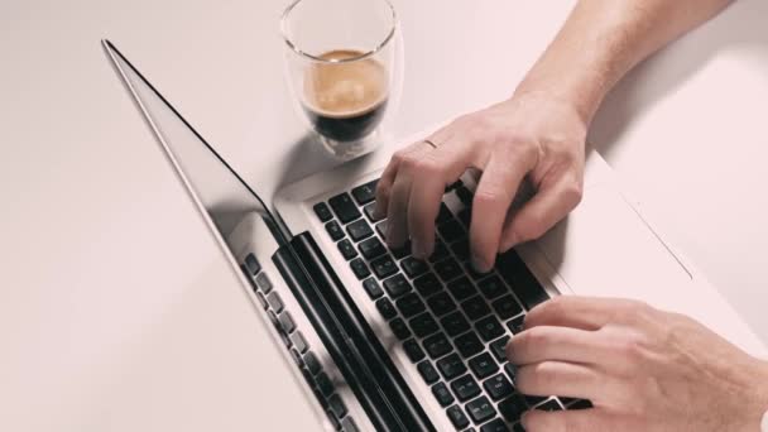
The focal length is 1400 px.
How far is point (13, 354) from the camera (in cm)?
103.1
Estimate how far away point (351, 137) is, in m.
1.10
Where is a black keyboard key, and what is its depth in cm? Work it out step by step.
Location: (521, 279)
Edges: (502, 254), (538, 302)
Size in pixels = √((538 - 502)² + (302 - 254)²) = 60 px
Real size ≈ 4.4 cm
Distance from the camera = focal length · real size / size in pixels = 1400 · 4.4 / 60 = 102.7 cm
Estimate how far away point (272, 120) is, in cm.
114.6
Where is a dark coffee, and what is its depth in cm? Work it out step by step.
Location: (345, 95)
Edges: (339, 140), (353, 51)
Size in pixels = √((353 - 339)² + (140 - 51)²) = 90 px
Real size ≈ 7.0 cm
Distance from the camera = focal length · real size / size in pixels = 1400 · 7.0 / 90 = 108.9 cm
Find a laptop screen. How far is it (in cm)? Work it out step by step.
Location: (192, 153)
Edges: (106, 42), (278, 239)
Size in pixels = √((278 - 106)² + (239 - 42)²) = 262 px
Real size ≈ 18.1 cm
Distance from the camera = focal length · real size / size in pixels = 1400 · 18.1 / 262 = 96.7 cm
